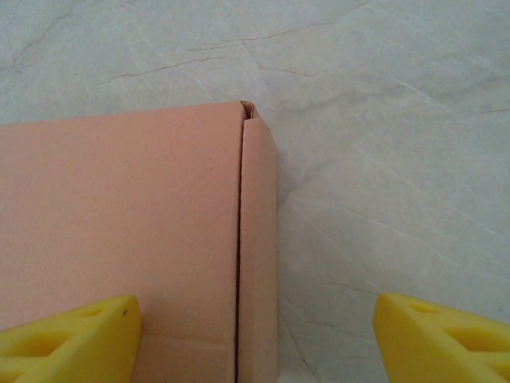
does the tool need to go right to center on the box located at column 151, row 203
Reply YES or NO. NO
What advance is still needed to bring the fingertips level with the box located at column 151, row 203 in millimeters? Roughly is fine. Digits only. 25
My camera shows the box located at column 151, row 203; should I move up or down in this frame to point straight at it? up
